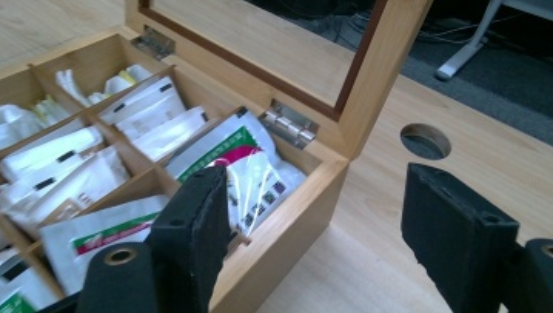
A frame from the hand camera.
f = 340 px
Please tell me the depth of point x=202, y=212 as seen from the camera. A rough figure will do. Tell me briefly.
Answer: Point x=202, y=212 sits about 8 cm away.
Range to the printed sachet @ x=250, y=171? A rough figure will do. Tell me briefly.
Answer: Close to 21 cm.
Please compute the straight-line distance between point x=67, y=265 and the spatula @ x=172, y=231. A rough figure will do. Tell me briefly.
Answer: I can't tell, because I don't see any spatula.
